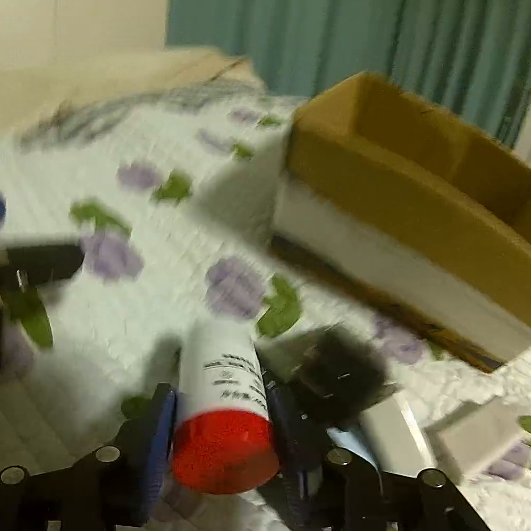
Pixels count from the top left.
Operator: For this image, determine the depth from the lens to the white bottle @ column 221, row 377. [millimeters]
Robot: Maybe 113 millimeters.
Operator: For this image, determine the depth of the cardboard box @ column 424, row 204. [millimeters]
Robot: Maybe 139 millimeters.
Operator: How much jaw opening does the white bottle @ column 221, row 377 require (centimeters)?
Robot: About 3.1 centimeters across.
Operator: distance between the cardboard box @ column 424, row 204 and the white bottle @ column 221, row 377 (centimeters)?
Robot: ~13.3 centimeters
